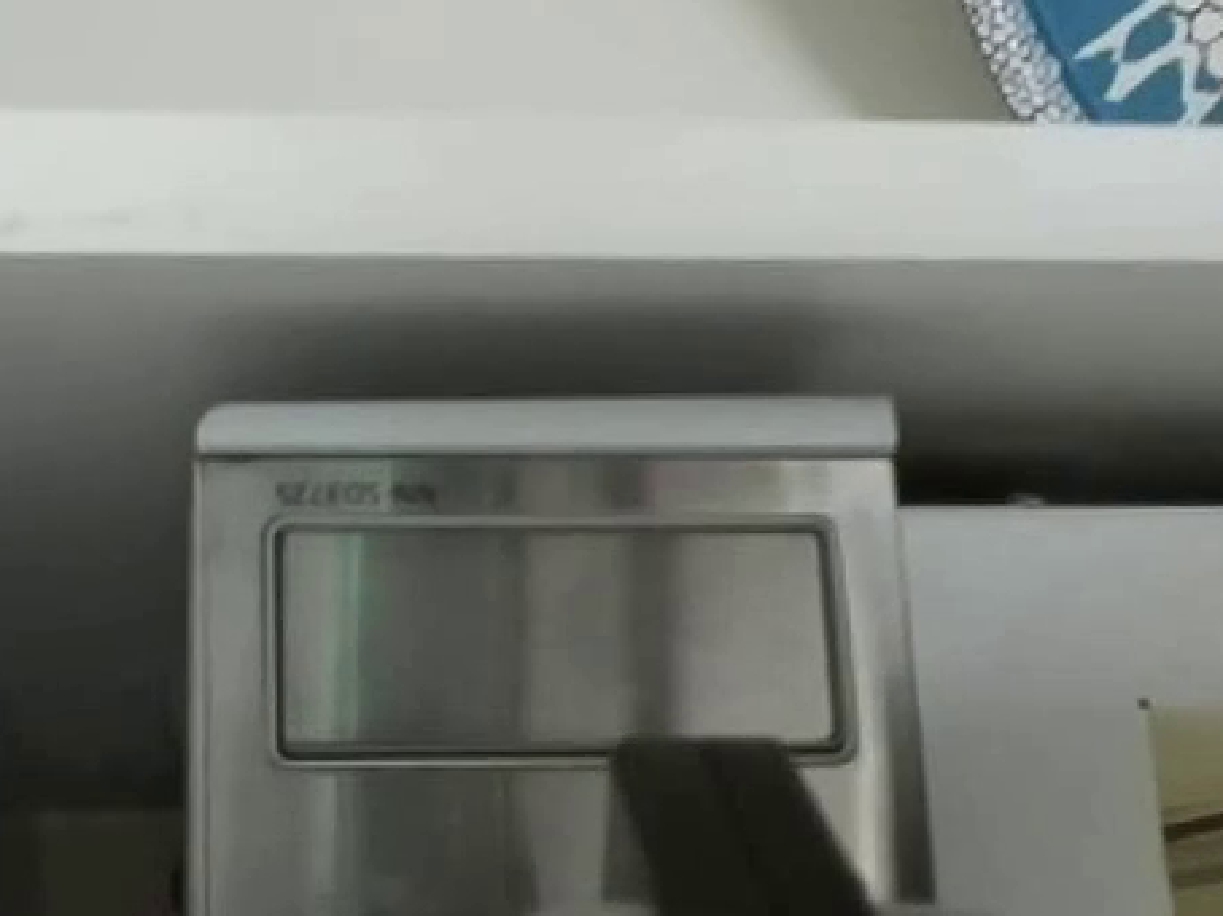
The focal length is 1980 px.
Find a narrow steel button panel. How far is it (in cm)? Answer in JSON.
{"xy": [542, 642], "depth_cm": 23.3}
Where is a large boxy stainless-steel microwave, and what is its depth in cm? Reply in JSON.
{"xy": [1033, 669], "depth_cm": 27.2}
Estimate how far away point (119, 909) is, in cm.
57.0
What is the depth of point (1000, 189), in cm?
24.3
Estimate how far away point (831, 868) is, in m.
0.143
